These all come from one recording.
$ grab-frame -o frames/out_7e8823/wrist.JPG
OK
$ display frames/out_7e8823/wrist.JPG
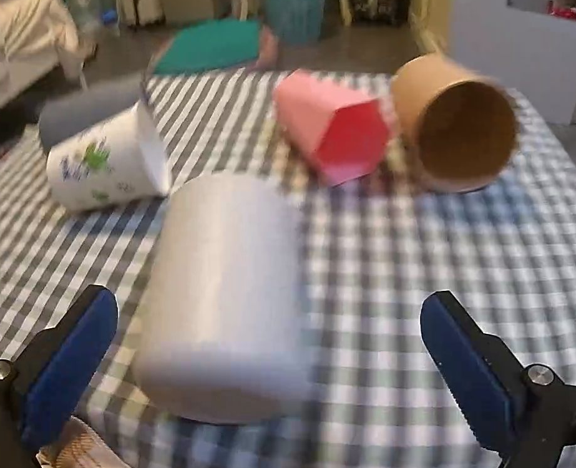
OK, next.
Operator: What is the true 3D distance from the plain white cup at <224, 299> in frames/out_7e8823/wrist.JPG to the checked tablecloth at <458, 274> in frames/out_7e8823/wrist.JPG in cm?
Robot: 14.4
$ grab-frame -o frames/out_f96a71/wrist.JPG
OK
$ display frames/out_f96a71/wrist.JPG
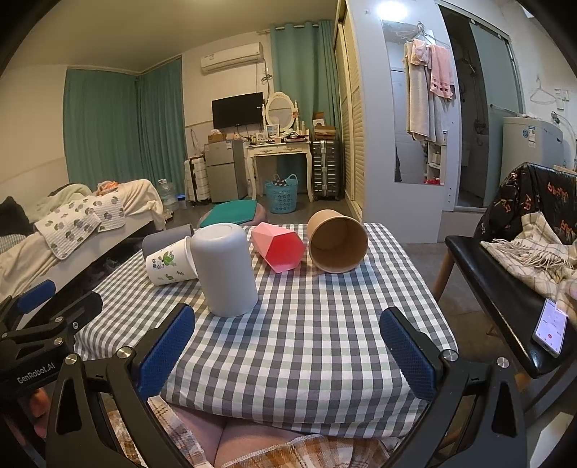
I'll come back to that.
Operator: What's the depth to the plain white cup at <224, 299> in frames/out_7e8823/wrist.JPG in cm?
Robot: 13.8
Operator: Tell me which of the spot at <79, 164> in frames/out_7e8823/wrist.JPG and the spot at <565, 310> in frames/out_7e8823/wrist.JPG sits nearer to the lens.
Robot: spot at <565, 310> in frames/out_7e8823/wrist.JPG
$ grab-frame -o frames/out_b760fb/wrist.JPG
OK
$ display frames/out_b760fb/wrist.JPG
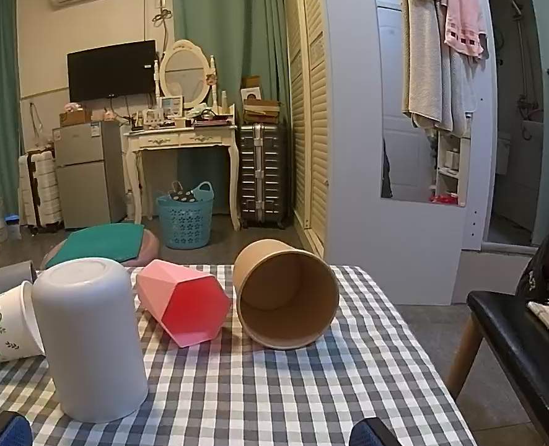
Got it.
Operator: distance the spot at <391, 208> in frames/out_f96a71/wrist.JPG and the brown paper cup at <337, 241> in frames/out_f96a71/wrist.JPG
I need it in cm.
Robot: 115.3
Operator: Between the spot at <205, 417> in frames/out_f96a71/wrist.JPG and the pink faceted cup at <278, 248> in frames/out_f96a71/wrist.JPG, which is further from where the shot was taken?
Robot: pink faceted cup at <278, 248> in frames/out_f96a71/wrist.JPG
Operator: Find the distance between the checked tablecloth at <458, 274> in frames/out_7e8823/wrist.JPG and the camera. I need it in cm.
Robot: 21.2
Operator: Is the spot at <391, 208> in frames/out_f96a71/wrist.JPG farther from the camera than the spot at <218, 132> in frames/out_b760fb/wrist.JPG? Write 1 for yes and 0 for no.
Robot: 0
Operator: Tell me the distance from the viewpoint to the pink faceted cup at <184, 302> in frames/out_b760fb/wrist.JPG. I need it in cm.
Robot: 30.6
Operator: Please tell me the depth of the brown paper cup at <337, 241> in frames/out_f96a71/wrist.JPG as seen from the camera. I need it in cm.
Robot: 37.8
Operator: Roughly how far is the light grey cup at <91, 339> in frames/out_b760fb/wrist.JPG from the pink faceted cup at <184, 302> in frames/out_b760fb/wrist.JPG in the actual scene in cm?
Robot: 11.1
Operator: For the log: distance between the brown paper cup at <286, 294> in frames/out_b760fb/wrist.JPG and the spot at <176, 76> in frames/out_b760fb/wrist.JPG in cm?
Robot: 265.2
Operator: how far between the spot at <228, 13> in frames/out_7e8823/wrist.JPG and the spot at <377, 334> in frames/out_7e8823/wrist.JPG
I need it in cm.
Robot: 286.6
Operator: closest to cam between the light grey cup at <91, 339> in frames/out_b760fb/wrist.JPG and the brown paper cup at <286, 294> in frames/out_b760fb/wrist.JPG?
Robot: light grey cup
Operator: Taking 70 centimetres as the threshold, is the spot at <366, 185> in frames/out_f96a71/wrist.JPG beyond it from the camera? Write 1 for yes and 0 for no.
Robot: 1
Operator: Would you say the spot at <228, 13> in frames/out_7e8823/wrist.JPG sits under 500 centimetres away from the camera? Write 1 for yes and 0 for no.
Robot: 1
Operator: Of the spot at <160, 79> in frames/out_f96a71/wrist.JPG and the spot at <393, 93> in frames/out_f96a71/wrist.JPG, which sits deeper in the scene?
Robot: spot at <160, 79> in frames/out_f96a71/wrist.JPG
